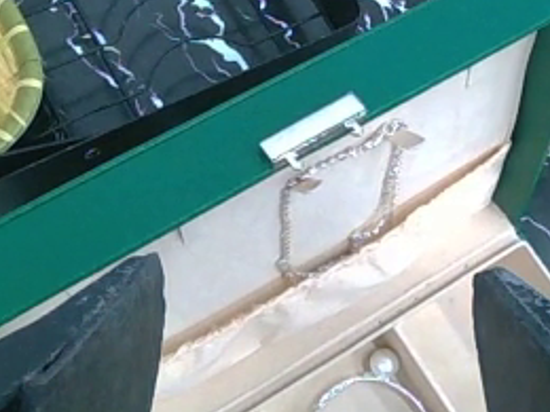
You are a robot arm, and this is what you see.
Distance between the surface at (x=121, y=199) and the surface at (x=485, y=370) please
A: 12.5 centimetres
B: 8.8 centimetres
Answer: A
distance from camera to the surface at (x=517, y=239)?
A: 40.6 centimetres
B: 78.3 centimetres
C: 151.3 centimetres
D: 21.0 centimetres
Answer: A
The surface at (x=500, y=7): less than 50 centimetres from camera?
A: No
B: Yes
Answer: B
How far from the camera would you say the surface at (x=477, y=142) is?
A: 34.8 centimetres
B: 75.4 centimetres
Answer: A
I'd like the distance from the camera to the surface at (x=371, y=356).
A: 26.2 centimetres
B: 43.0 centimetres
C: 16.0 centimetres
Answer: B
